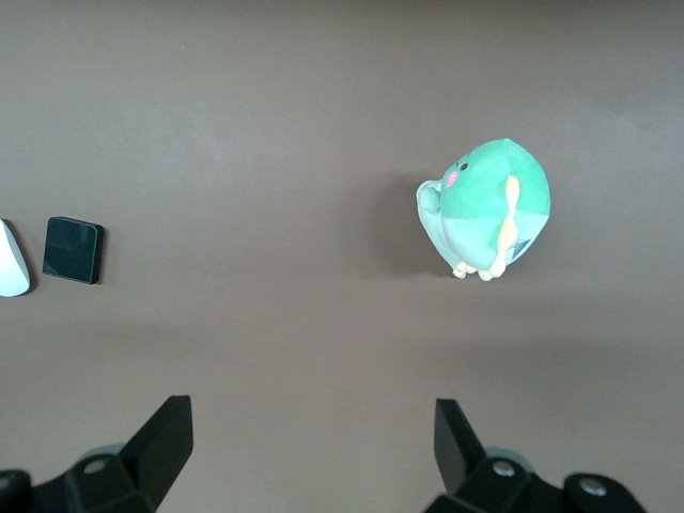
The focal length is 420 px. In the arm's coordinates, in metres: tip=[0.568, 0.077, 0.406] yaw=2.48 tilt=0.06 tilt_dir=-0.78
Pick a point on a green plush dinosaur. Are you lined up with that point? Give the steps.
Green plush dinosaur: at (483, 214)
Where the gripper would land: (352, 269)
Error right in the picture ≈ 0.128 m
Error up in the picture ≈ 0.075 m
Picture right, in the arm's axes = (cos(yaw), sin(yaw)) = (cos(2.48), sin(2.48)) = (-0.789, 0.614)
Picture up, in the arm's axes = (-sin(yaw), cos(yaw)) = (-0.614, -0.789)
Move = error right × picture right + error up × picture up = 0.128 × (-0.789, 0.614) + 0.075 × (-0.614, -0.789) = (-0.147, 0.019) m
Target = tip + move = (0.568, 0.077) + (-0.147, 0.019) = (0.421, 0.096) m
Length of the move = √((-0.147)² + 0.019²) = 0.148 m
Lined up (within 0.02 m)? 0.148 ≥ 0.02, so no
